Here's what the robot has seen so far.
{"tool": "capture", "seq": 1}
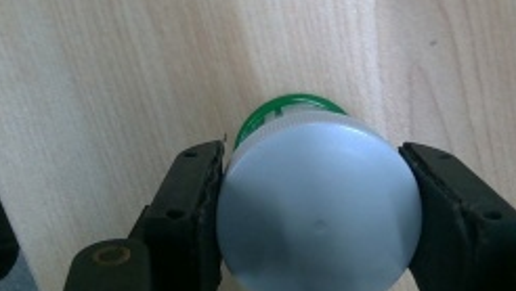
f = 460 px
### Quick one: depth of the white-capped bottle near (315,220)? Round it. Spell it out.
Three inches.

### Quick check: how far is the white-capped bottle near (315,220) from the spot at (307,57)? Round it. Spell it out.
Three inches.

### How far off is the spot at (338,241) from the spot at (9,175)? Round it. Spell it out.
Four inches.

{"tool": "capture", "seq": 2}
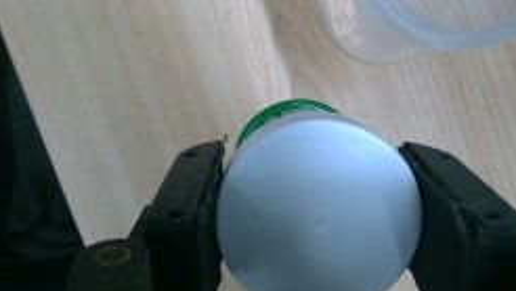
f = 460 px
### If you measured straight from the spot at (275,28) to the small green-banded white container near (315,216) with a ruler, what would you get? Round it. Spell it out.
Seven inches.

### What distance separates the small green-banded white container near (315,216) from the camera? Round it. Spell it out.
Three inches.

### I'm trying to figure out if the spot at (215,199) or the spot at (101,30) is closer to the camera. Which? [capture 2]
The spot at (215,199).

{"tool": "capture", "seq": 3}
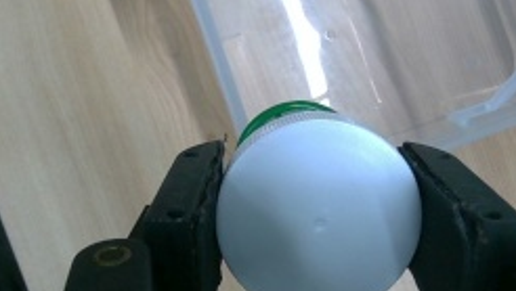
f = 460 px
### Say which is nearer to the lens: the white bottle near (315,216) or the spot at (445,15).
The white bottle near (315,216).

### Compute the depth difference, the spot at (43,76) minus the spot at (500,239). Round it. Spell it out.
Eight inches.

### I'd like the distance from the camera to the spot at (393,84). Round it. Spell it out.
Eleven inches.

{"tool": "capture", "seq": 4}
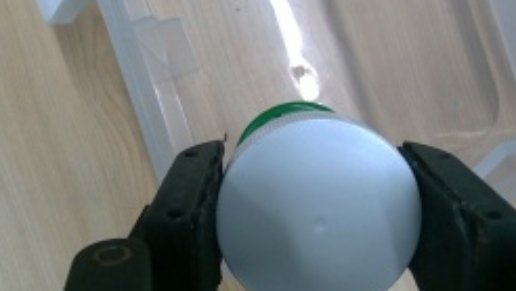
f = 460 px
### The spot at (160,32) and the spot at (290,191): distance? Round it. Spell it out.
Eight inches.

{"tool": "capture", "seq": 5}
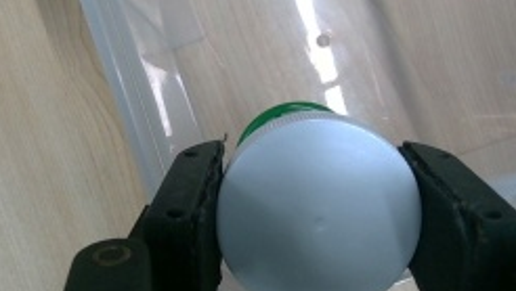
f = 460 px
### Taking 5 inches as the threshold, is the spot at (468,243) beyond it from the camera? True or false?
False.

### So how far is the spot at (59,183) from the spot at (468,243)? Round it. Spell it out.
Eight inches.

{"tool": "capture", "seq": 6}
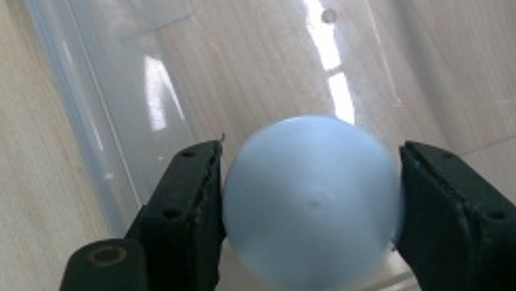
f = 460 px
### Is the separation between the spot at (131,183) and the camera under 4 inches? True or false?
False.

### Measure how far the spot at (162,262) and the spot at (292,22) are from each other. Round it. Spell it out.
Five inches.

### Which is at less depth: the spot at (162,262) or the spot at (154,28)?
The spot at (162,262).

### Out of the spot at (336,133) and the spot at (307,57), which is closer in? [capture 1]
The spot at (336,133).

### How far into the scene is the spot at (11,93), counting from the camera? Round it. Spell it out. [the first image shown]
Five inches.

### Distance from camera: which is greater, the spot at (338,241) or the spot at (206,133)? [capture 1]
The spot at (206,133).

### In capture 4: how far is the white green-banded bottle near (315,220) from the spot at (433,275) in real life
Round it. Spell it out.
One inch.

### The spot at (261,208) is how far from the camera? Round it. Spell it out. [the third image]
Three inches.

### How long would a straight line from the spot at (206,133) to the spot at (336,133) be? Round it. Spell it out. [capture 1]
Three inches.

